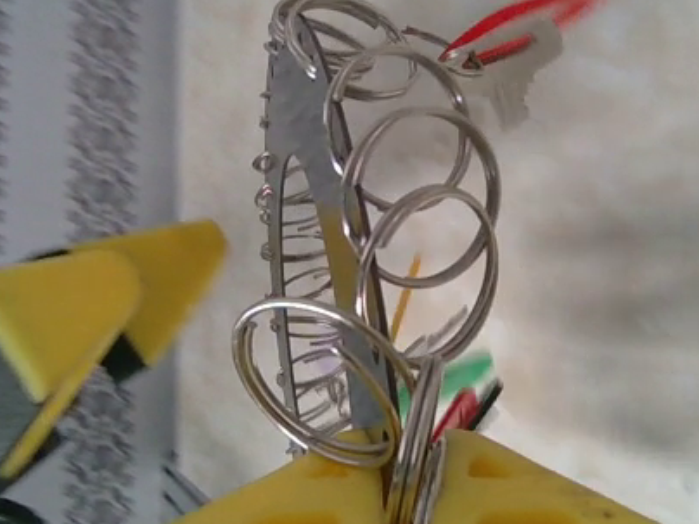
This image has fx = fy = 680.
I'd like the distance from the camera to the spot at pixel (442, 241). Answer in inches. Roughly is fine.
approx. 13 in
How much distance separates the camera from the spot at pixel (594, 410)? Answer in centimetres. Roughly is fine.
approx. 25 cm
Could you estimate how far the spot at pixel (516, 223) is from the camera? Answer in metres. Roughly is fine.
approx. 0.28 m
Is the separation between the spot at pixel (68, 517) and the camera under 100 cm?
yes
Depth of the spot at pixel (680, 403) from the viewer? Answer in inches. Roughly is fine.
approx. 9 in
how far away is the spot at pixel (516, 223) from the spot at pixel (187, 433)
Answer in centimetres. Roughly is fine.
approx. 55 cm
